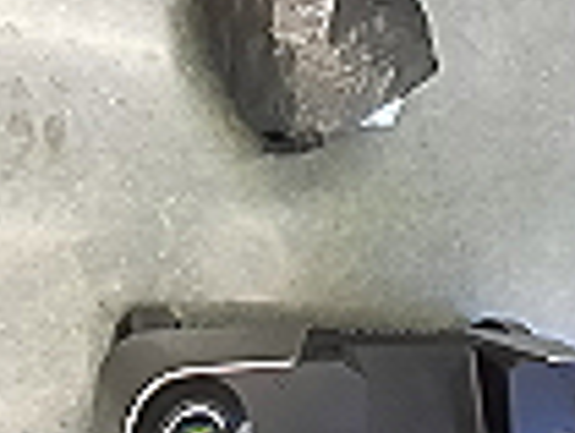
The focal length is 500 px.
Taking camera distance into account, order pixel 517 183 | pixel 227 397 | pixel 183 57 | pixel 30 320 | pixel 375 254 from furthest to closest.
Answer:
1. pixel 517 183
2. pixel 375 254
3. pixel 183 57
4. pixel 30 320
5. pixel 227 397

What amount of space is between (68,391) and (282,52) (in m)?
0.523

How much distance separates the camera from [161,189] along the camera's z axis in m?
0.726

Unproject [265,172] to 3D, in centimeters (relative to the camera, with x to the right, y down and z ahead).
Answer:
(-3.3, -6.9, 78.3)

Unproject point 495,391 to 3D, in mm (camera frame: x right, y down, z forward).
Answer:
(254, 214, 587)

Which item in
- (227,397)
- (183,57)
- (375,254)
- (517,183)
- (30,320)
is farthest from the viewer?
(517,183)

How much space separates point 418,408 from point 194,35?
60.5 centimetres

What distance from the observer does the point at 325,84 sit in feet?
2.038

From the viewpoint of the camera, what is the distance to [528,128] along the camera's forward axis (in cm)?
100.7

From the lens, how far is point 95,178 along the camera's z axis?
69.9 cm

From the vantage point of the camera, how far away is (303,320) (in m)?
0.789

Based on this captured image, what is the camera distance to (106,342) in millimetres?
693

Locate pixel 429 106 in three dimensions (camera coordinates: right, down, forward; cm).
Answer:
(26.5, -20.4, 91.1)

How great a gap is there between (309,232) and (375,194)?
0.142m

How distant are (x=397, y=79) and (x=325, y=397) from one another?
405 mm

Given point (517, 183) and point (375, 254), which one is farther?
point (517, 183)

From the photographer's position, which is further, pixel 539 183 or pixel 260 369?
pixel 539 183

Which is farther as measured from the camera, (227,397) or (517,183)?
(517,183)

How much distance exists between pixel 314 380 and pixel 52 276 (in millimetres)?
394

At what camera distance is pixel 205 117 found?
755mm

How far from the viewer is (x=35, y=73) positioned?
684 millimetres

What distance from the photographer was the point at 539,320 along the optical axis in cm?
99.2

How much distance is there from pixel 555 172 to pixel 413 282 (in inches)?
17.24
